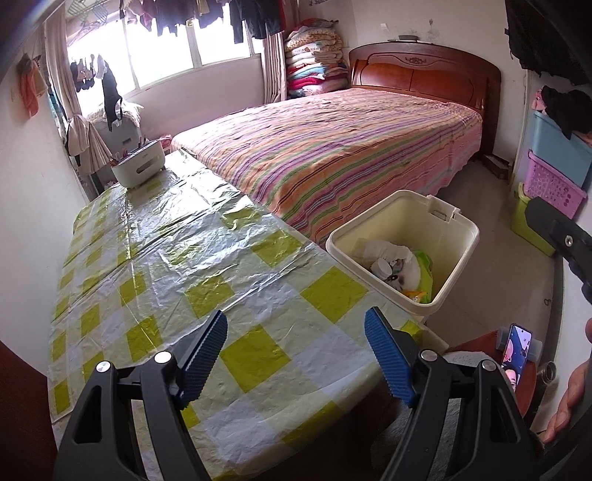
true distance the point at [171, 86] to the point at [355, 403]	118.4 inches.
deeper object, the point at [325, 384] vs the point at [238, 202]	The point at [238, 202].
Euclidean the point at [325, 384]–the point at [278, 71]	125.1 inches.
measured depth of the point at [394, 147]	24.2 inches.
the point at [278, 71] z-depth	87.9 inches.
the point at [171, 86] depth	71.0 inches.
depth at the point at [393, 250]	13.2 inches.
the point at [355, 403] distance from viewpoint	6.6 inches.
